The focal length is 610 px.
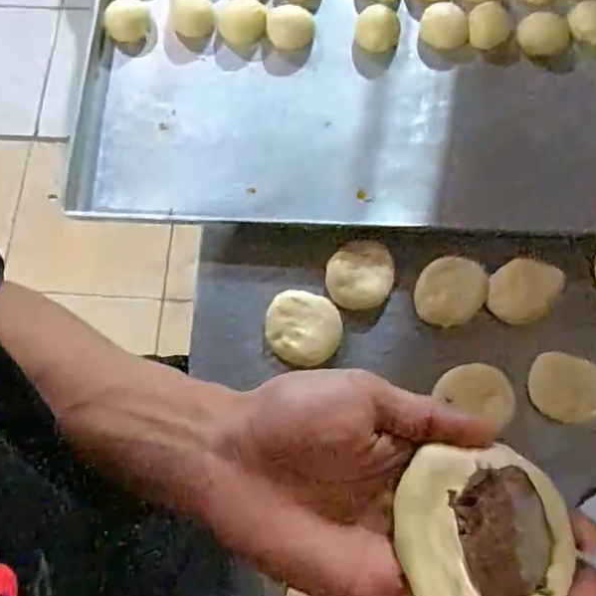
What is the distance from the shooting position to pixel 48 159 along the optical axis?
5.345 ft

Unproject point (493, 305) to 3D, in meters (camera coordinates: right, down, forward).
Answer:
(0.203, 0.007, 0.630)

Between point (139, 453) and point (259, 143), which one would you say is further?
point (259, 143)

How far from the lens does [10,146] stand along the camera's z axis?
161.7 centimetres

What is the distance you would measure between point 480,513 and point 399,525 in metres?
0.038

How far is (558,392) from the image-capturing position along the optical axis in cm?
59.8

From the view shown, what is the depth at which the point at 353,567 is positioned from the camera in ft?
0.818

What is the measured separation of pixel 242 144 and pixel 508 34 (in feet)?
1.125

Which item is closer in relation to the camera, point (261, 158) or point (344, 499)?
point (344, 499)

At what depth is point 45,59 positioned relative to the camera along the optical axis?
5.369 feet

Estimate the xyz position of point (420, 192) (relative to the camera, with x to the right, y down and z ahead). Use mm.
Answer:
(135, -116, 656)

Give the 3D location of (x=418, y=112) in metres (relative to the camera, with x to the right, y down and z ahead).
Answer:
(0.138, -0.212, 0.677)

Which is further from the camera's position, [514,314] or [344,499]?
[514,314]

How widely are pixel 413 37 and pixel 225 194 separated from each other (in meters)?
0.300

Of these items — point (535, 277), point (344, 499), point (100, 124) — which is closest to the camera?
point (344, 499)

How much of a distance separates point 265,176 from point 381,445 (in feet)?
1.479

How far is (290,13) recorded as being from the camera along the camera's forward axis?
702 millimetres

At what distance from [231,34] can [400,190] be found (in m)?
0.276

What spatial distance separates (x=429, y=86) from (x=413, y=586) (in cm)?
57.6

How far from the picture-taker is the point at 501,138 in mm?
667

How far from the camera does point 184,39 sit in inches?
27.67

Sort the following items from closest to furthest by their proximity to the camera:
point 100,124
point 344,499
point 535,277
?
point 344,499, point 535,277, point 100,124

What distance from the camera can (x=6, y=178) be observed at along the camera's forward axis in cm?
162.6
